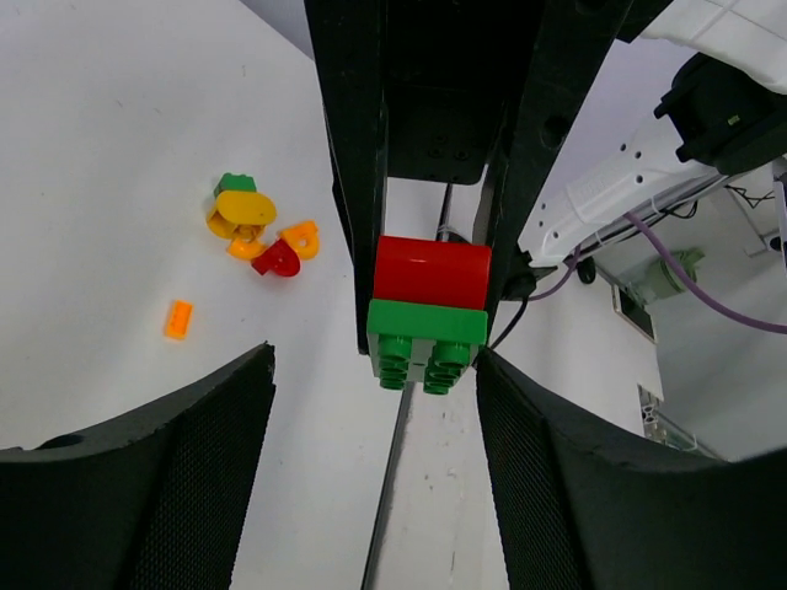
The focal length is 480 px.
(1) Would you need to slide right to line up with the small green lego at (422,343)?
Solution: yes
